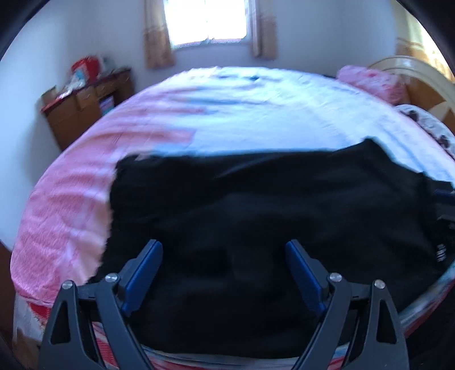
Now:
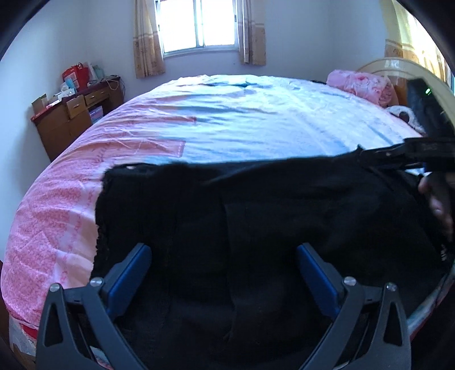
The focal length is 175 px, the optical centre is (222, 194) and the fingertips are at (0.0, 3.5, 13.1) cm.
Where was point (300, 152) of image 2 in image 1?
[304, 143]
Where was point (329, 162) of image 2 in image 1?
[328, 157]
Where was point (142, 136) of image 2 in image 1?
[153, 126]
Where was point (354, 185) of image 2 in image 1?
[353, 180]
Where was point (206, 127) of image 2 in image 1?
[215, 117]
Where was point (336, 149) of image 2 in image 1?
[339, 142]
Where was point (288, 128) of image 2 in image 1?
[295, 120]
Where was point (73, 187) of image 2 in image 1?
[87, 172]
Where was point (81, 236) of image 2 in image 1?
[94, 217]
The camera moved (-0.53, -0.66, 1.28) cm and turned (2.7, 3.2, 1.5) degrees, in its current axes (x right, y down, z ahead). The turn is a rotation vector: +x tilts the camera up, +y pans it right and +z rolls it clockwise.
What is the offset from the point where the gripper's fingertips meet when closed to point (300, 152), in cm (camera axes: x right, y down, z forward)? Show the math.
Match in image 1: (304, 143)
Lens distortion: too large to triangulate
Depth ≈ 21.8 cm
Right of the camera ≈ 10.7 cm
Down from the camera ≈ -5.8 cm
Offset = (right, down, depth) − fingertips = (10.7, -5.8, 21.8) − (0.0, 3.5, 13.1) = (10.7, -9.3, 8.7) cm
Would the fingertips close on that exact spot? no
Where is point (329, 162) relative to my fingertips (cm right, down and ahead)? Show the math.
Match in image 1: (328, 157)
Lens distortion: too large to triangulate
Depth ≈ 16.7 cm
Right of the camera ≈ 12.0 cm
Down from the camera ≈ -3.6 cm
Offset = (right, down, depth) − fingertips = (12.0, -3.6, 16.7) − (0.0, 3.5, 13.1) = (12.0, -7.1, 3.6) cm
Would the fingertips close on that exact spot? no
